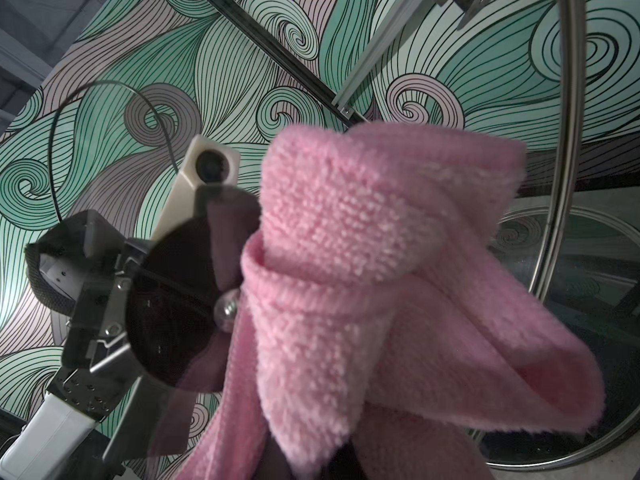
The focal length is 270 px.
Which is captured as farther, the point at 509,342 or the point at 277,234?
the point at 509,342

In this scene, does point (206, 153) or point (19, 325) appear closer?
point (206, 153)

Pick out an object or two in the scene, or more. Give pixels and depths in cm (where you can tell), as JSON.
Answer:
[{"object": "cloth", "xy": [370, 270], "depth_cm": 6.0}, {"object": "knob", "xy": [227, 311]}]

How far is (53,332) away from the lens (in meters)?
0.611

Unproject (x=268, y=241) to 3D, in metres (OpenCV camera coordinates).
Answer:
(-0.012, 0.000, 0.062)

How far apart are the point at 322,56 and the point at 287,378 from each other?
0.704m

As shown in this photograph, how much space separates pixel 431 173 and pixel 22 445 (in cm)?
47.3

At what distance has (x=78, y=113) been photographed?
0.600 meters

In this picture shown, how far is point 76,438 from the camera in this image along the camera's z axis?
0.932 ft

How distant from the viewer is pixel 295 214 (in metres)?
0.060

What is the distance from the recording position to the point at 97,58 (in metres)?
0.598

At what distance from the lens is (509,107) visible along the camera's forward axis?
1.513 ft

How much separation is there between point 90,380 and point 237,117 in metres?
0.617

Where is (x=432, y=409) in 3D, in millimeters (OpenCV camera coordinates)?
(34, 49, 86)

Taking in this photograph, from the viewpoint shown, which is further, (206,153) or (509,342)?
(206,153)

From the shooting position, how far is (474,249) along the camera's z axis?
73 mm

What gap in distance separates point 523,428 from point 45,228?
88.1 centimetres

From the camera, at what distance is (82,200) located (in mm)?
615
